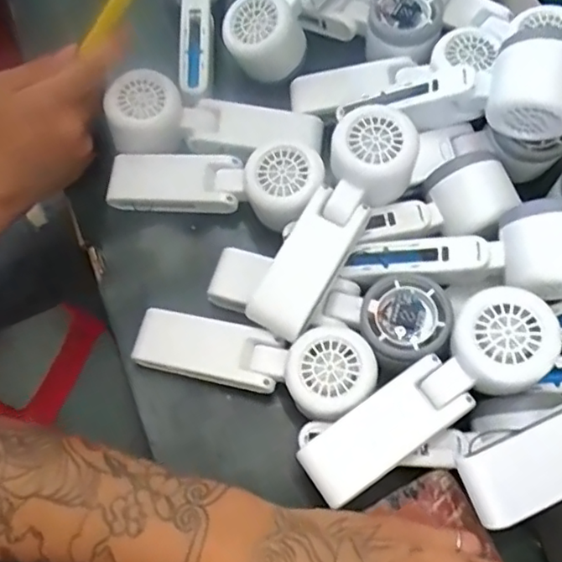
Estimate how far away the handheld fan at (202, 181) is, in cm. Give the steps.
Edge pixels: (107, 187), (320, 185)
True size ≈ 15.8 cm
Apparent size = √((320 − 107)² + (187 − 185)²) = 213 px
Focal length ≈ 590 px
Depth = focal length × true size ÷ apparent size = 590 × 15.8 ÷ 213 = 43.8 cm
